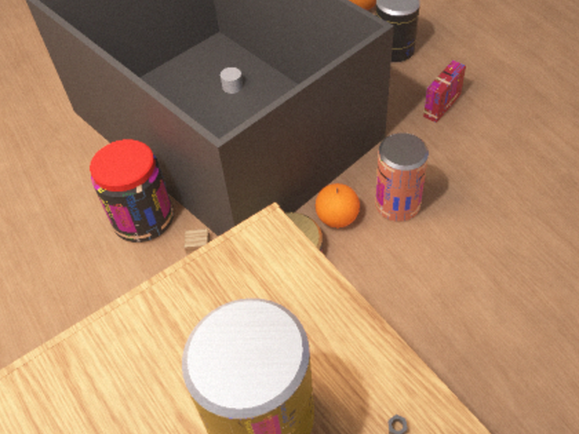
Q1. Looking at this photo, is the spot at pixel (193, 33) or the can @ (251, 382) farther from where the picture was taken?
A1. The spot at pixel (193, 33).

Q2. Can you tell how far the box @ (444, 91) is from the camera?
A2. Approximately 97.7 cm.

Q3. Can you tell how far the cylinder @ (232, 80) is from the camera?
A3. Approximately 106.1 cm.

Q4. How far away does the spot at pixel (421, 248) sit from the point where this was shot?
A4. Approximately 88.5 cm.

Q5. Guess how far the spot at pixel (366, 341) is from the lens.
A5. Approximately 50.8 cm.

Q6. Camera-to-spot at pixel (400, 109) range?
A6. Approximately 104.5 cm.

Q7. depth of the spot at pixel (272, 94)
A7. Approximately 107.7 cm.

